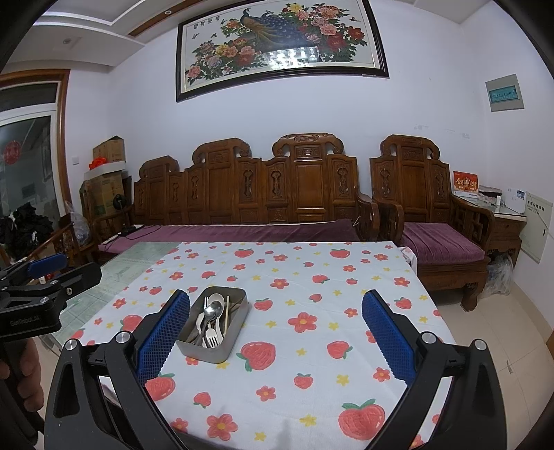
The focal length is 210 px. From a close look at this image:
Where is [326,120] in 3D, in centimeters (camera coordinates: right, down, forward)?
(37.4, -83.3, 139.3)

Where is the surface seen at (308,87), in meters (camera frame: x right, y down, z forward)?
(0.248, -1.102, 1.328)

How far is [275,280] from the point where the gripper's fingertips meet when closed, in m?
0.549

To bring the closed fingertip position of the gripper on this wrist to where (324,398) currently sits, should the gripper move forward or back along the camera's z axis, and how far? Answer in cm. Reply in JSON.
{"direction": "forward", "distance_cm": 15.3}

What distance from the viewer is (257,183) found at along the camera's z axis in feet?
5.209

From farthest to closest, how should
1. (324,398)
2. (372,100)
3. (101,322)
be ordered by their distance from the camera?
(372,100) > (101,322) > (324,398)

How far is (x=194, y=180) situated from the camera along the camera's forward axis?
170.1 centimetres

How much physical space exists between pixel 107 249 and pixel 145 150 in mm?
1077

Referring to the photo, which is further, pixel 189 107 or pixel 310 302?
pixel 189 107

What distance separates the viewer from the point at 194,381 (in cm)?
32.3

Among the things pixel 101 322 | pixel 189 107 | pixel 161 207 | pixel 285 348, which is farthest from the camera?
pixel 161 207

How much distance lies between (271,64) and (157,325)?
1839 mm

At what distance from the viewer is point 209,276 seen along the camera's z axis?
0.715 m

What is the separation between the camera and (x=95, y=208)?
1.572 m

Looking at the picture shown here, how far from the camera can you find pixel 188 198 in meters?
1.732

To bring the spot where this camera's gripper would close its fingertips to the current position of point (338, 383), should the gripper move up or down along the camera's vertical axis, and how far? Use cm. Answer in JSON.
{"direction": "down", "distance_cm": 23.8}

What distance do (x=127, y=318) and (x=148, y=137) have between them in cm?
192.5

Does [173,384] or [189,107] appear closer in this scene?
[173,384]

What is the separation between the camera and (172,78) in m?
1.463

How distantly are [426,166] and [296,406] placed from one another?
1695 millimetres

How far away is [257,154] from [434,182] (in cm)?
140.9

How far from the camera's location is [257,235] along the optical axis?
1356 millimetres

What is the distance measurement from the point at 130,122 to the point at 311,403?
104.59 inches

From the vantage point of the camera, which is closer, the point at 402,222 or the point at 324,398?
the point at 324,398

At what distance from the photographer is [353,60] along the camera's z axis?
1154 millimetres

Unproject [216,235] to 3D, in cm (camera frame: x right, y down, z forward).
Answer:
(-40.0, 1.6, 141.7)

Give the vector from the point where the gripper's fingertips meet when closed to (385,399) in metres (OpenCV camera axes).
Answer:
(0.191, 0.255, 0.121)
